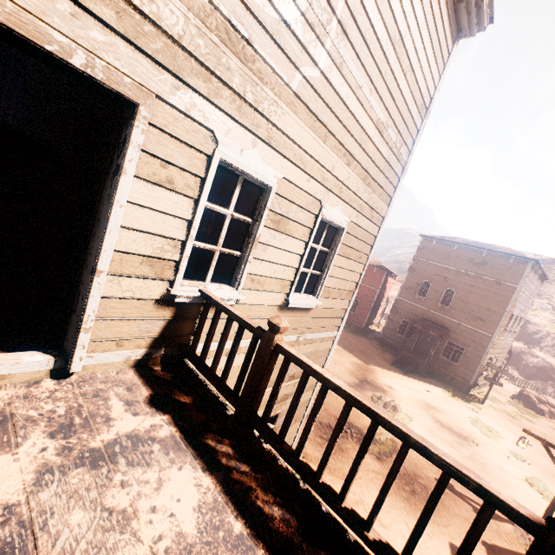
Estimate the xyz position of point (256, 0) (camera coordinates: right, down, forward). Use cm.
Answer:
(-19, -246, 247)

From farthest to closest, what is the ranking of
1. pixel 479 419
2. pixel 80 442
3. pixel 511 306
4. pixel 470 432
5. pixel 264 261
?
pixel 511 306 → pixel 479 419 → pixel 470 432 → pixel 264 261 → pixel 80 442

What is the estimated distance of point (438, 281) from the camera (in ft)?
78.8

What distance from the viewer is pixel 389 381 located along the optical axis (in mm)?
18781

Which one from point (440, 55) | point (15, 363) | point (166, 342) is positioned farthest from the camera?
point (440, 55)

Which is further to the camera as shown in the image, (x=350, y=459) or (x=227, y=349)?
(x=350, y=459)

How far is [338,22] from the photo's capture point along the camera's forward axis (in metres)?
3.24

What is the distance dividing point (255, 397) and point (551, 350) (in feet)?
158

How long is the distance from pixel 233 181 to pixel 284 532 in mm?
9038

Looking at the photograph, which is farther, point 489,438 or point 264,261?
point 489,438

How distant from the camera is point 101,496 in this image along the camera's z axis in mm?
1618

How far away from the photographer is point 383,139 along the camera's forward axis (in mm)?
4848

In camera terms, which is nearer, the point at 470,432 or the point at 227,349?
the point at 227,349

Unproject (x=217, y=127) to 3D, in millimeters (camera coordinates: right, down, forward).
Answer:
(-568, -1410, 2615)

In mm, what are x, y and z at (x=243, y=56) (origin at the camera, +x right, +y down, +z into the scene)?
(-317, -2044, 2570)

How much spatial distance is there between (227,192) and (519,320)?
2840 centimetres

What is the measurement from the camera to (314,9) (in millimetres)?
2914

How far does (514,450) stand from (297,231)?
19978 millimetres

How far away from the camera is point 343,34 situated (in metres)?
3.36

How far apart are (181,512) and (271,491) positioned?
26.1 inches

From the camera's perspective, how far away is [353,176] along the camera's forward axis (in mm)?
4551

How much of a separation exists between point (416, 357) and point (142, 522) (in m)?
25.6

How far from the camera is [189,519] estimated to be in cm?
167
